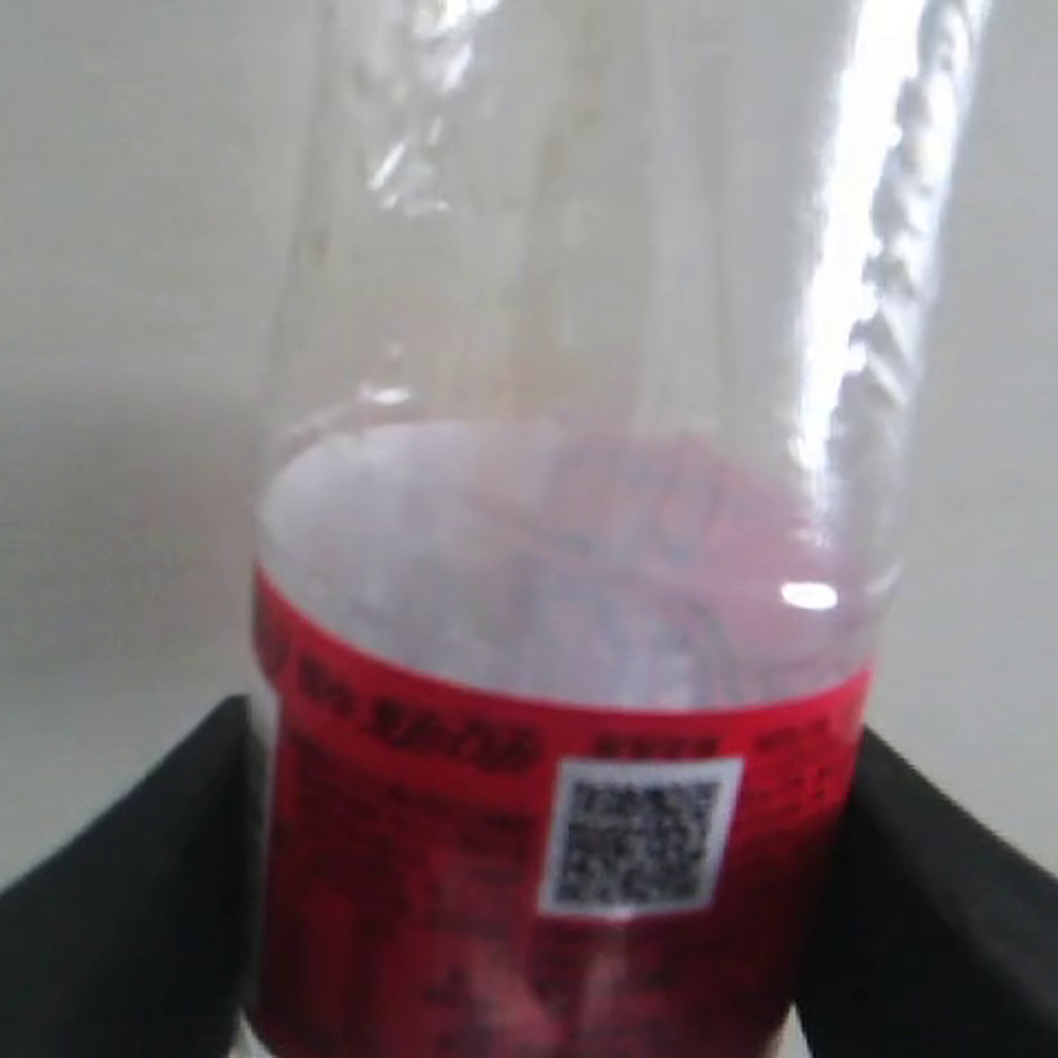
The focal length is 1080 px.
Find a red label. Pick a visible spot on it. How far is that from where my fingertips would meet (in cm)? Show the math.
Where the fingertips would meet: at (525, 773), depth ≈ 12.0 cm
Red label: at (512, 876), depth ≈ 8.0 cm
Forward = object depth - fingertip depth = 8.0 - 12.0 = -4.0 cm
Right of the fingertips ≈ -0.1 cm
Down from the fingertips ≈ -0.3 cm
Total distance = sqrt(forward^2 + right^2 + down^2) = sqrt((-4.0)^2 + (-0.1)^2 + (-0.3)^2) = 4.0 cm
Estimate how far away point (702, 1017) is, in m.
0.088
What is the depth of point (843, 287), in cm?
15.4
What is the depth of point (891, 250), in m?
0.154
